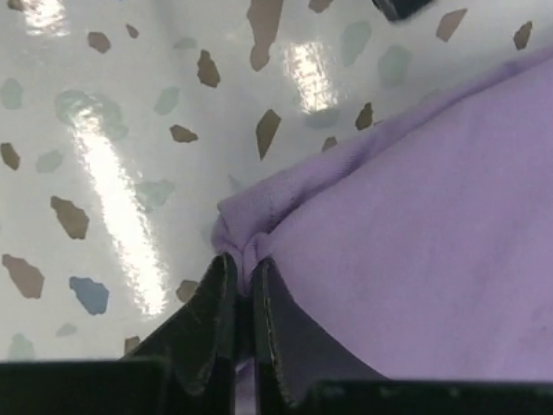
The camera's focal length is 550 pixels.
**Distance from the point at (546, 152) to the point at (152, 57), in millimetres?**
145 mm

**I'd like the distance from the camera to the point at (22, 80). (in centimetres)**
19.0 cm

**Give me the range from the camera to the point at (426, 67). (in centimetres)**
20.4 cm

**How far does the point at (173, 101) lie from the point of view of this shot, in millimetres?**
198 mm

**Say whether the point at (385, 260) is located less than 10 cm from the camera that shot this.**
Nope

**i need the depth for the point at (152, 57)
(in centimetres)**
19.3 cm

